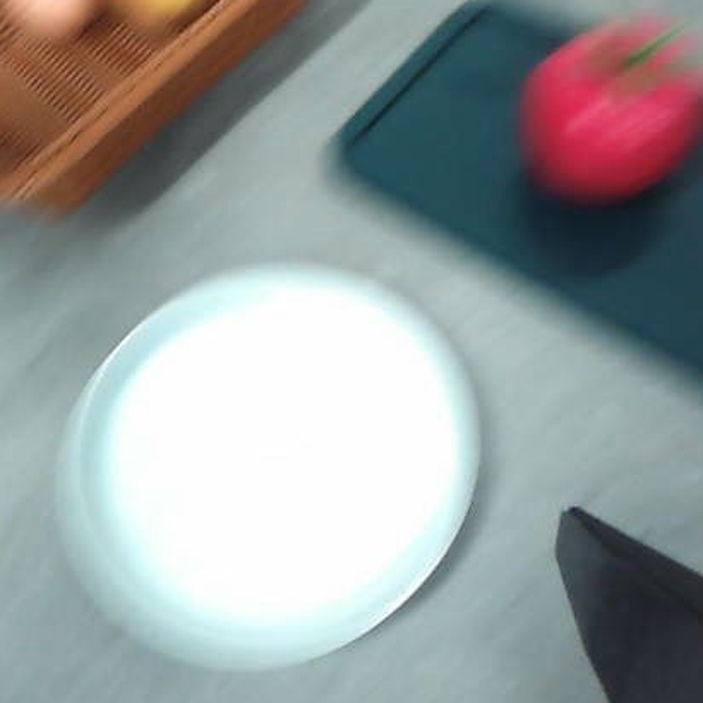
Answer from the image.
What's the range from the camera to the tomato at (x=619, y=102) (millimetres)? 342
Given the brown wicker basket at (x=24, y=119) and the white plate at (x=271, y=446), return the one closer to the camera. white plate
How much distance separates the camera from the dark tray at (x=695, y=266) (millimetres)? 367
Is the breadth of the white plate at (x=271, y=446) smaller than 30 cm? yes
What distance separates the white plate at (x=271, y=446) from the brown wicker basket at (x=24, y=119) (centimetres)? 27.3
